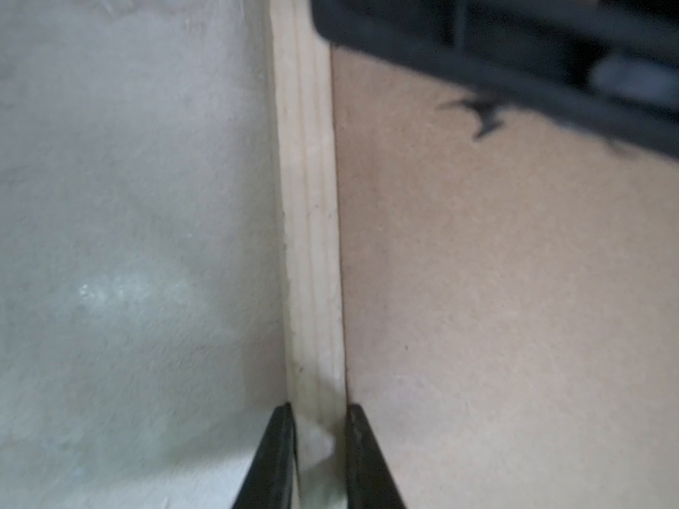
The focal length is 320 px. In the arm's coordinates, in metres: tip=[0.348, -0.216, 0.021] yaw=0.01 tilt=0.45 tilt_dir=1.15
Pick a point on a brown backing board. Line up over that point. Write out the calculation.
Brown backing board: pixel (566, 278)
Going straight down, the gripper lands at: (317, 426)
Error right in the image: about 0.085 m
Error up in the image: about 0.038 m
Image right, in the arm's axes = (cos(yaw), sin(yaw)) = (cos(0.01), sin(0.01)) = (1.000, 0.010)
Image up, in the arm's axes = (-sin(yaw), cos(yaw)) = (-0.010, 1.000)
Move = error right * image right + error up * image up = 0.085 * (1.000, 0.010) + 0.038 * (-0.010, 1.000) = (0.085, 0.039) m
Goal = tip + move = (0.348, -0.216) + (0.085, 0.039) = (0.433, -0.177) m
Length of the move = sqrt(0.085^2 + 0.039^2) = 0.094 m
Already lined up (within 0.02 m)? 0.094 >= 0.02, so no
